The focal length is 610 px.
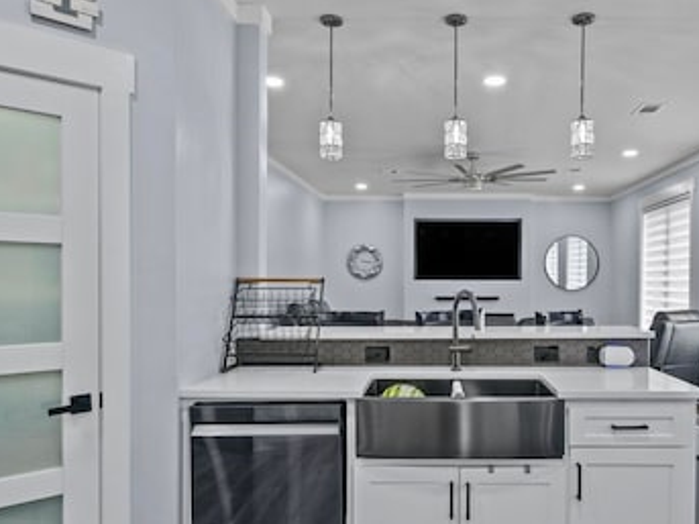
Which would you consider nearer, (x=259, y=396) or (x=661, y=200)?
(x=259, y=396)

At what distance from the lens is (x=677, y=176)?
21.0ft

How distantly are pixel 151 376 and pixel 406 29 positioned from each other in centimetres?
214

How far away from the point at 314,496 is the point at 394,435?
375 mm

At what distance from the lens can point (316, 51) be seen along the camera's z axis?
144 inches

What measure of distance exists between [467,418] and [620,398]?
22.9 inches

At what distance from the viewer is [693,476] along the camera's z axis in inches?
82.9

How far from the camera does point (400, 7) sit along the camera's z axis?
301cm

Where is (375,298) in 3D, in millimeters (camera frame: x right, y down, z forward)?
(440, 565, 9328)

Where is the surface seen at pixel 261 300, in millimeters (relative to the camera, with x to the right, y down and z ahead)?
(-407, 193, 3088)

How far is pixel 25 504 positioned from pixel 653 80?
4.00 m

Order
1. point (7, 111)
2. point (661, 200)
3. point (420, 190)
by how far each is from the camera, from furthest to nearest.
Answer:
point (420, 190) > point (661, 200) > point (7, 111)

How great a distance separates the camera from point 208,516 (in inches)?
93.1

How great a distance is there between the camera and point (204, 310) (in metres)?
2.69

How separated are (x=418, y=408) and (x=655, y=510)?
38.2 inches

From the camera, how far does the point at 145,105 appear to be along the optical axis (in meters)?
2.36

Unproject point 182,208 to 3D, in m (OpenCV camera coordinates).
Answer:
(-0.62, -0.20, 2.49)

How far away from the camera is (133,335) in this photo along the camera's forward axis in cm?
231

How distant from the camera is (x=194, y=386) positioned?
8.18 ft

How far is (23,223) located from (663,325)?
14.8ft

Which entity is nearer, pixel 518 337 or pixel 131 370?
pixel 131 370

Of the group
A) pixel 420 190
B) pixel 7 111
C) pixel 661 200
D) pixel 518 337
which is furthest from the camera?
pixel 420 190

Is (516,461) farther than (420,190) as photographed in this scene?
No
